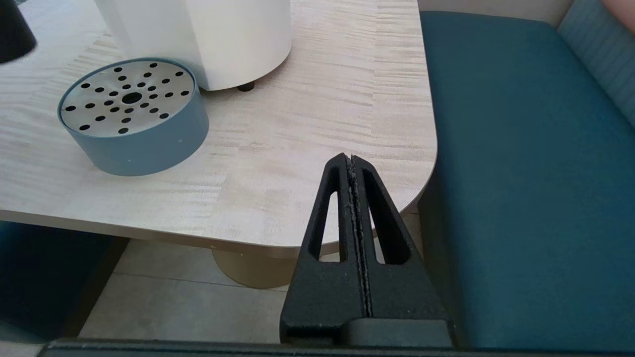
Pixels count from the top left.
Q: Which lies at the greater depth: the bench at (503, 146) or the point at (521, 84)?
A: The point at (521, 84).
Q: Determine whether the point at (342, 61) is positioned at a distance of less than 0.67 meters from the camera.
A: Yes.
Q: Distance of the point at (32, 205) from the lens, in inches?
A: 11.1 inches.
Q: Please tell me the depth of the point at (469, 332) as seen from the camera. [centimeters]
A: 53.2 centimeters.
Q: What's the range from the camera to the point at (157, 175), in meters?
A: 0.303 meters.
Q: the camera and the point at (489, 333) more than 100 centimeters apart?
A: No.
